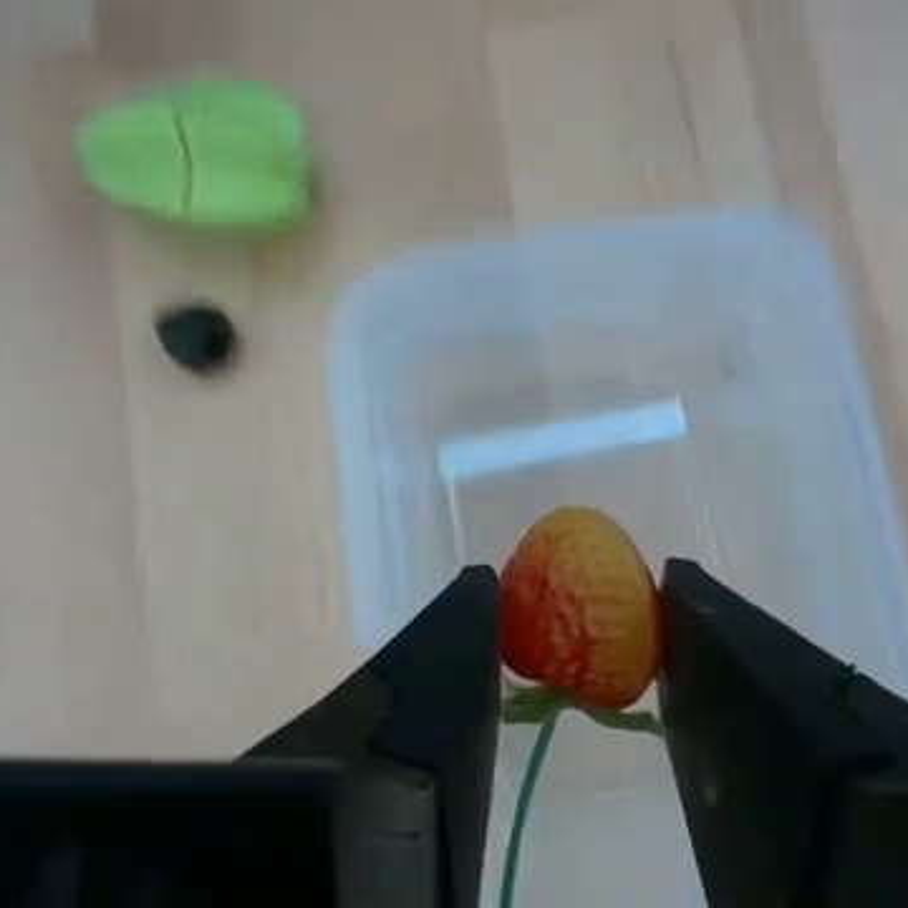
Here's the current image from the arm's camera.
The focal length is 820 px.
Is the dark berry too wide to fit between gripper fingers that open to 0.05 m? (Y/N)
N

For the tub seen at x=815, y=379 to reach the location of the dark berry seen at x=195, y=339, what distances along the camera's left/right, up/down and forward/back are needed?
0.199 m left; 0.012 m up; 0.009 m back

